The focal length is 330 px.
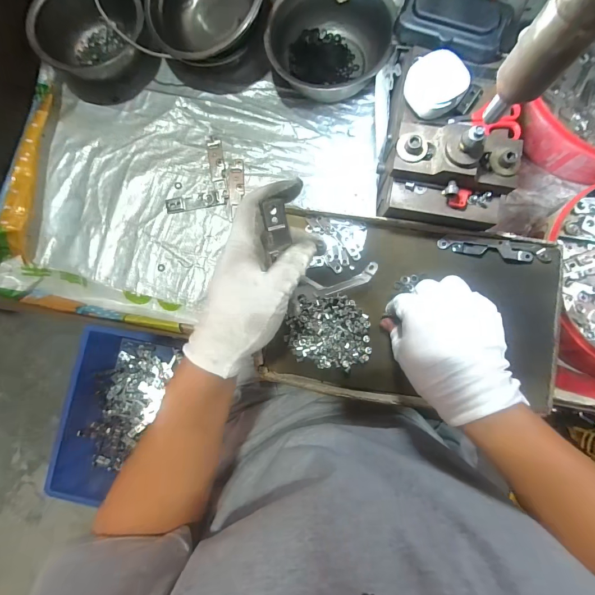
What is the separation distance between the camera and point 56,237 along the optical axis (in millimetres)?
448

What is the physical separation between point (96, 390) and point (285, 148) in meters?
0.938

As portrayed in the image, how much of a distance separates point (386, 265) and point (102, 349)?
37.40 inches

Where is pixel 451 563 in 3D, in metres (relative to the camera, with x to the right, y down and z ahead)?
(0.094, 0.163, 0.200)

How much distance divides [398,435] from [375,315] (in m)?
0.126

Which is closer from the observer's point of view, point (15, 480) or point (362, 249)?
point (362, 249)

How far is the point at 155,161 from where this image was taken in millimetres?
457

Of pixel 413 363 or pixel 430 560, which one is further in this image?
pixel 413 363

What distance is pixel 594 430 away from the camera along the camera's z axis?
77.5cm

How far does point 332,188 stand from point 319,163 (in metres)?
0.041

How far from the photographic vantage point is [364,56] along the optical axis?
46.1cm

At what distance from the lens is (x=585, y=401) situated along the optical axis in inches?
15.78

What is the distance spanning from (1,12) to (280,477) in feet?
2.092

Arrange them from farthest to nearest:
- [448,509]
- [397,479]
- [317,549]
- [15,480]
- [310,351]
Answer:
[15,480] > [310,351] > [397,479] > [448,509] > [317,549]

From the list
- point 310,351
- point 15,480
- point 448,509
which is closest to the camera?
point 448,509

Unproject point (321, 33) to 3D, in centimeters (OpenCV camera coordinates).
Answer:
(3.4, -37.7, 46.8)

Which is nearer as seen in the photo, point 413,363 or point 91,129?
point 413,363

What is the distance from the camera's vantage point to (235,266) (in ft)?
0.790

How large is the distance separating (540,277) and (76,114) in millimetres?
629

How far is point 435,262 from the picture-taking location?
0.361 metres

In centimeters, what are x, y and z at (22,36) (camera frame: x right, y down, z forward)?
(-36.2, -34.4, 43.0)

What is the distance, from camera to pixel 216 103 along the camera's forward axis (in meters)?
0.462

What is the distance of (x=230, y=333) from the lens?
9.33 inches
